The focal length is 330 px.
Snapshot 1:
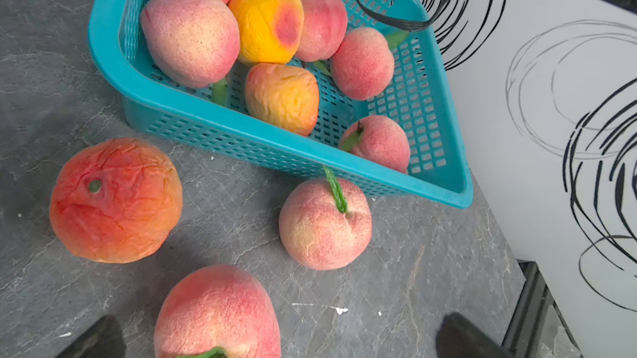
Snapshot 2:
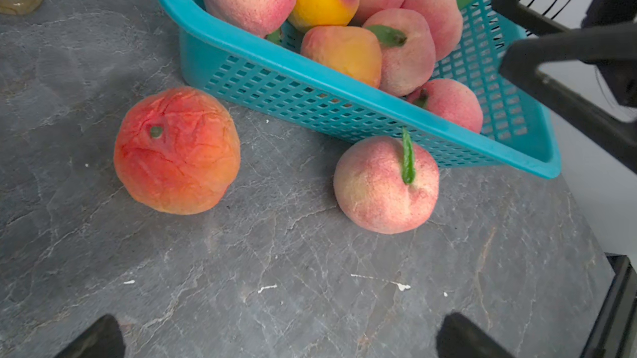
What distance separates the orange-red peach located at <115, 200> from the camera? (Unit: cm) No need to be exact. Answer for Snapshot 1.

18 centimetres.

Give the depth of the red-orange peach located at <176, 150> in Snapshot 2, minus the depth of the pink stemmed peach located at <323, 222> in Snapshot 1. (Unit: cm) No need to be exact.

-9 centimetres.

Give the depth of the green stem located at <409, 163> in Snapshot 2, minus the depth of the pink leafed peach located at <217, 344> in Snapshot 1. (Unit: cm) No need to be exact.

6 centimetres.

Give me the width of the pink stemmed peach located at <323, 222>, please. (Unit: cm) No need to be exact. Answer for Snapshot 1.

8 centimetres.

